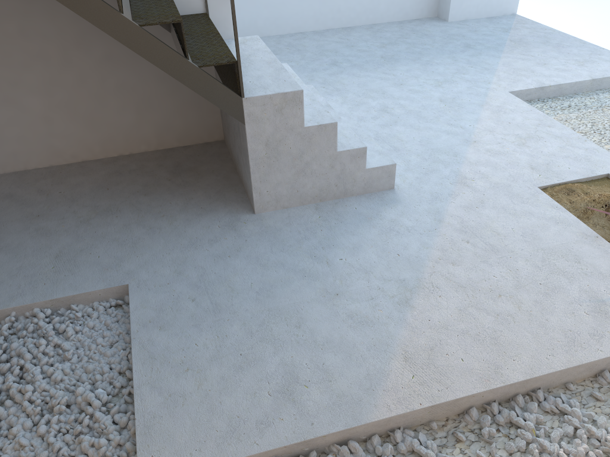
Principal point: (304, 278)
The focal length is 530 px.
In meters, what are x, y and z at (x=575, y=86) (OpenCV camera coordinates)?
(2.51, -1.78, 4.88)

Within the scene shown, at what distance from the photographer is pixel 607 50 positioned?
18.0ft

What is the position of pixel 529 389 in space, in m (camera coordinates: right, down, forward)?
(0.96, 0.48, 2.26)

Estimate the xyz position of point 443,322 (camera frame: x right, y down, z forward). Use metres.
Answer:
(0.65, 0.21, 2.48)

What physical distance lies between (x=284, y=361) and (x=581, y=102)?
4.04m

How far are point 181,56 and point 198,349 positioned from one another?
1.44m

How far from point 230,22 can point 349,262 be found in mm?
1988

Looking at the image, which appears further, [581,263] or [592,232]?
[592,232]

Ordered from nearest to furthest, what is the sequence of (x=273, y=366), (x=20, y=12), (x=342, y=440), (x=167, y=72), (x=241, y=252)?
1. (x=342, y=440)
2. (x=273, y=366)
3. (x=167, y=72)
4. (x=241, y=252)
5. (x=20, y=12)

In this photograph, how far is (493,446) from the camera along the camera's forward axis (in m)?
2.06

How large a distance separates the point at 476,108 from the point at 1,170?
12.3 feet

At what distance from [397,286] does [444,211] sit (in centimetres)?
80

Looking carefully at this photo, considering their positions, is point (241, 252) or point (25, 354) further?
point (241, 252)

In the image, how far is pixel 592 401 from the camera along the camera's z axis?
7.36ft

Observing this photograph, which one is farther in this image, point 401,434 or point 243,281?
point 243,281

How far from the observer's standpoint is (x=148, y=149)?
4.00 meters

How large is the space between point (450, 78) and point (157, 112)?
2.81 m

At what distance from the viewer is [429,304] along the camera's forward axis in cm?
258

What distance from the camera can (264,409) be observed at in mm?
2134

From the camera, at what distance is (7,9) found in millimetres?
3225

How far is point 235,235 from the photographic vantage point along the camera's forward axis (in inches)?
122

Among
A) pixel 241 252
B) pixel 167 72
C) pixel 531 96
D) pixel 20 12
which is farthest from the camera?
pixel 531 96

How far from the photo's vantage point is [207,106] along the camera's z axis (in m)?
3.93
